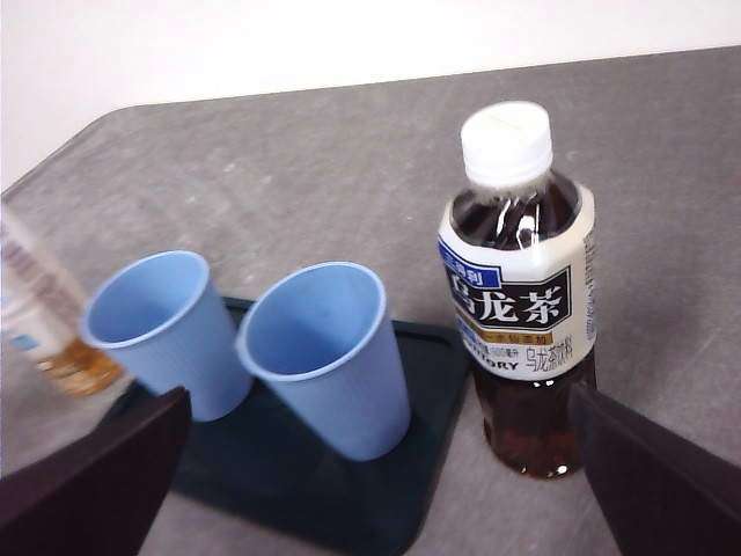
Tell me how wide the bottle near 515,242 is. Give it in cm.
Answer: Approximately 5 cm.
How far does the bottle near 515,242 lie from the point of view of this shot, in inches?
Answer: It's 7 in away.
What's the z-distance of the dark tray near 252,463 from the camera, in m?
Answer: The dark tray near 252,463 sits about 0.35 m away.
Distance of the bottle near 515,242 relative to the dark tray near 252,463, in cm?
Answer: Roughly 25 cm in a straight line.
